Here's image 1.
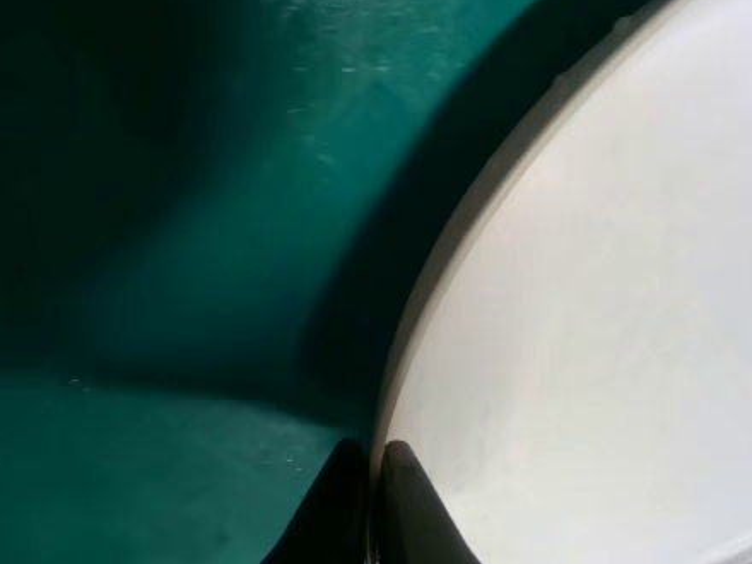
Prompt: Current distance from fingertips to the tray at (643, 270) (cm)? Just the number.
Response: 6.1

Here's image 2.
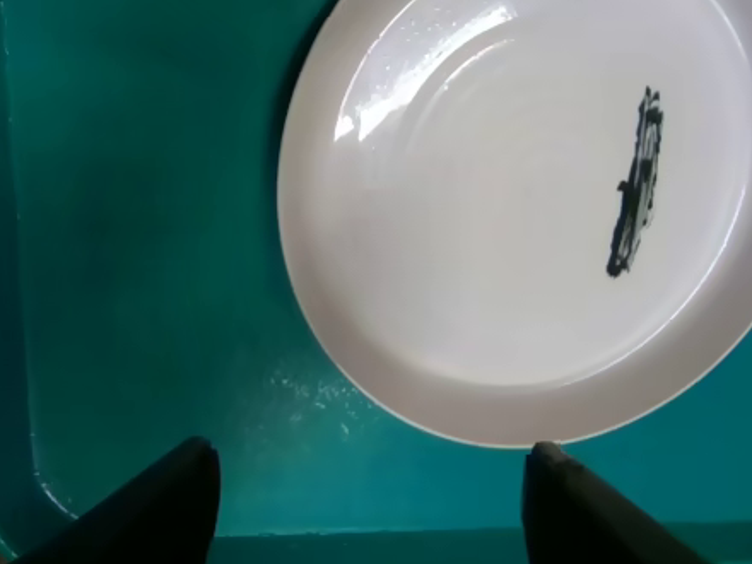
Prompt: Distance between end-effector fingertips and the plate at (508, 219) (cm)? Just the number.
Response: 12.2

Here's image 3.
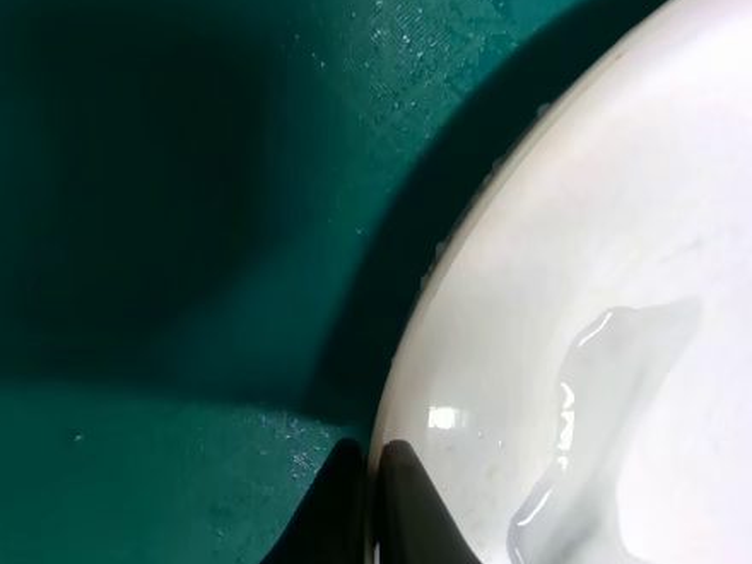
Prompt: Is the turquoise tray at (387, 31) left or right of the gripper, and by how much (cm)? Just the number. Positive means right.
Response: +0.3

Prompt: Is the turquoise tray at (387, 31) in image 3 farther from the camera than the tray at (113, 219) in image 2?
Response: no

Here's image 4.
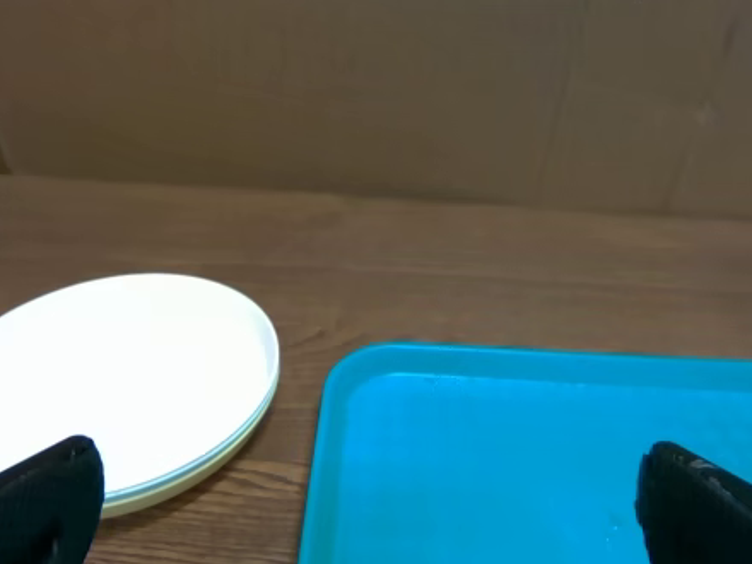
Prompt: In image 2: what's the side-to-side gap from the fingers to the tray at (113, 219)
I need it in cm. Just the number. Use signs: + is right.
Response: -8.2

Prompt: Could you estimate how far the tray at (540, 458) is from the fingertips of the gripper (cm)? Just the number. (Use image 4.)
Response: 24.2

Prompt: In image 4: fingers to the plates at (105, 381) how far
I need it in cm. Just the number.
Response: 29.2

